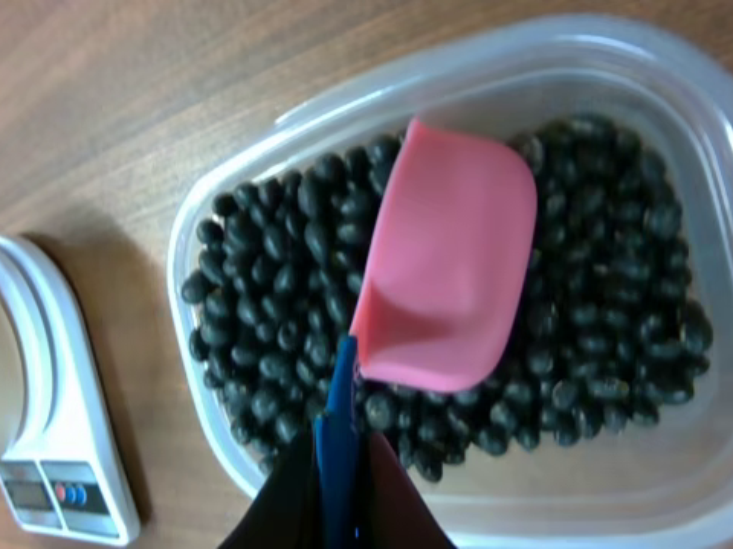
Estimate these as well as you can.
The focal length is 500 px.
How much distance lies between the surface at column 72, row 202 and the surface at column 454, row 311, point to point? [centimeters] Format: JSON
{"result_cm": 28.4}
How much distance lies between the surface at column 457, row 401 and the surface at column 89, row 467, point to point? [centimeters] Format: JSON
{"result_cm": 26.9}
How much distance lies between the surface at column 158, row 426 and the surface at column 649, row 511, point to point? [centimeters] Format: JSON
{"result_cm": 25.6}
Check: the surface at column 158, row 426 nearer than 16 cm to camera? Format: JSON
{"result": false}
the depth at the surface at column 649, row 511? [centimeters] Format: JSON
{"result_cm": 17.2}
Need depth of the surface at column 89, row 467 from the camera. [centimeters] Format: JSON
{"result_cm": 30.3}
